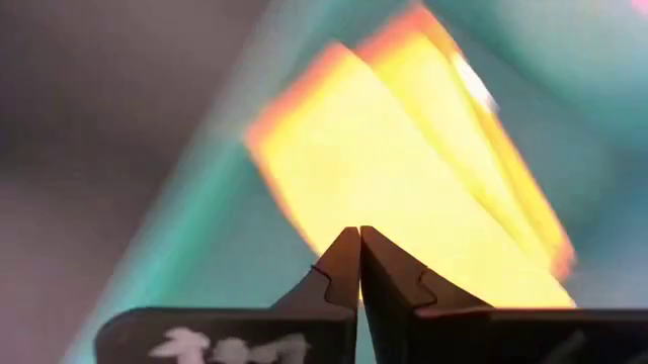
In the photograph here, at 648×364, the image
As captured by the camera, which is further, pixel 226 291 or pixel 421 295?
pixel 226 291

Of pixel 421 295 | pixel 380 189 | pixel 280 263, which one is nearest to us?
pixel 421 295

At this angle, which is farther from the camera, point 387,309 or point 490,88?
point 490,88

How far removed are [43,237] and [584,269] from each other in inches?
12.50

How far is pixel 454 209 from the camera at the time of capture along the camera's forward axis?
0.524ft

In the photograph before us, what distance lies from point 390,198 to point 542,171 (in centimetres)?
9.2

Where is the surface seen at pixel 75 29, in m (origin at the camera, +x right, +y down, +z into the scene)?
(-0.130, -0.080, 0.169)

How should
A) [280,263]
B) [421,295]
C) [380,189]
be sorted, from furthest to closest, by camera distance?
[280,263] → [380,189] → [421,295]

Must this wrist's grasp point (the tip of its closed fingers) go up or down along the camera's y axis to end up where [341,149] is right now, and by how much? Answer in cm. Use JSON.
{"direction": "up", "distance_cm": 3.5}

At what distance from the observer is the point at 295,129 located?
16.2 centimetres

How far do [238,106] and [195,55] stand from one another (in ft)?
0.112

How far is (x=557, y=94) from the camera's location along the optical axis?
0.173 meters

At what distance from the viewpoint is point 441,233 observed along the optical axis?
161 millimetres

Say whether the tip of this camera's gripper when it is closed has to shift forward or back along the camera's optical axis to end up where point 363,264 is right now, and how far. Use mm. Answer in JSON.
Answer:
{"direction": "back", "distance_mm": 23}

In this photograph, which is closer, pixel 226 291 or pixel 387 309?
pixel 387 309

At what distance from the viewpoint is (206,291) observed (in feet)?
0.640

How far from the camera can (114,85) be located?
6.86 inches

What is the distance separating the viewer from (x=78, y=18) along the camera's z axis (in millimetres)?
168

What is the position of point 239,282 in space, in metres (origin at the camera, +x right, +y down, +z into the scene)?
(-0.051, 0.058, 0.194)

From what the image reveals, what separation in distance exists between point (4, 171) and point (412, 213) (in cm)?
22.4

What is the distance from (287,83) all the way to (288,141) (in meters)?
0.034

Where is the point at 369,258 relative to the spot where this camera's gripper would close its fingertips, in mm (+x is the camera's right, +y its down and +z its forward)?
(1, 1, -25)

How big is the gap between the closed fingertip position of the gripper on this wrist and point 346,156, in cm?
6.0

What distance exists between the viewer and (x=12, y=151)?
180 mm

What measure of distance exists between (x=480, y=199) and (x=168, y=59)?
17.5cm

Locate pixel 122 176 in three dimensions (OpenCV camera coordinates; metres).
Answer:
(-0.114, -0.004, 0.183)

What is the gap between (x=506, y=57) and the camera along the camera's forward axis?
17.0cm
